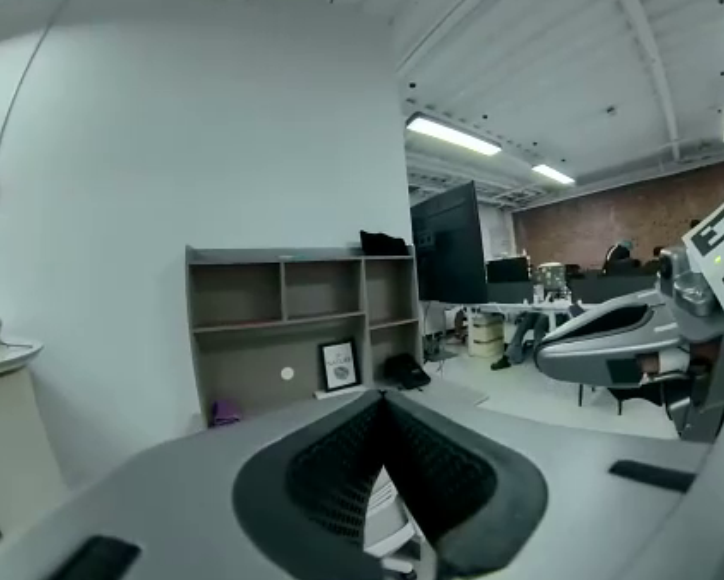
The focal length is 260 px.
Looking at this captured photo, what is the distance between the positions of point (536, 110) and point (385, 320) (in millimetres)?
3014

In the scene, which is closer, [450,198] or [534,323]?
[450,198]

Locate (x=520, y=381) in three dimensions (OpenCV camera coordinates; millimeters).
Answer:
(1631, 1000, 2368)

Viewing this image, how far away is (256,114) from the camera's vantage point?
0.91m

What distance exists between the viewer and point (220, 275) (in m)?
0.88

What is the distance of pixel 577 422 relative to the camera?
1461mm

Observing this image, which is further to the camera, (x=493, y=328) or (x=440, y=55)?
(x=493, y=328)

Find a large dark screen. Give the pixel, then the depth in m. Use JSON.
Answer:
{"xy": [448, 246], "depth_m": 1.526}

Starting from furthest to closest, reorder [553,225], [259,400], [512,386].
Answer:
1. [553,225]
2. [512,386]
3. [259,400]

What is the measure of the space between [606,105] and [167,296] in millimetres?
4186

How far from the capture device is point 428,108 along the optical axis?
2.29m

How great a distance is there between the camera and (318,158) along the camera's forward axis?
3.393ft

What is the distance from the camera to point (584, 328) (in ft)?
0.53

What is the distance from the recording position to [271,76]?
916 millimetres

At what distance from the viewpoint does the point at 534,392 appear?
209.7 cm

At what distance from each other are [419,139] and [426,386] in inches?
117.06

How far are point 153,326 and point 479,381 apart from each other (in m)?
2.79

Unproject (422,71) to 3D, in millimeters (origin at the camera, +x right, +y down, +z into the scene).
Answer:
(491, -1879, 1728)
